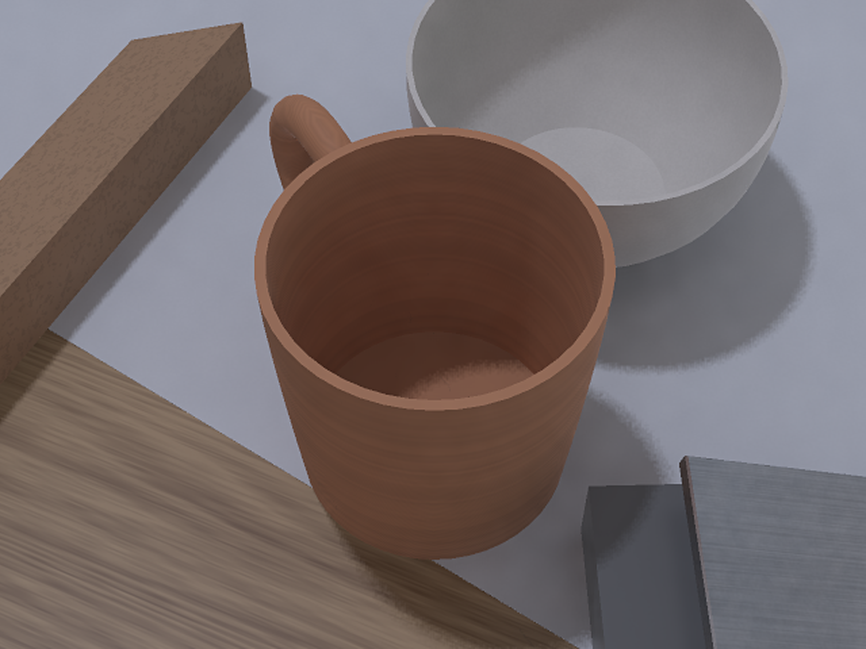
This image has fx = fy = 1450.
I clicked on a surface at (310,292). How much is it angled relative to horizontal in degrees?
86 degrees
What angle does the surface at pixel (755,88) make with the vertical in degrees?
11 degrees
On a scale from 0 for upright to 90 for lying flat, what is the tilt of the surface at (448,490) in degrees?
4 degrees
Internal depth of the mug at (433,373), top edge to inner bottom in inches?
2.7 in
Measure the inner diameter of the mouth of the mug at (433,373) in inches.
2.8 in
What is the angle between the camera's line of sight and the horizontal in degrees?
54 degrees
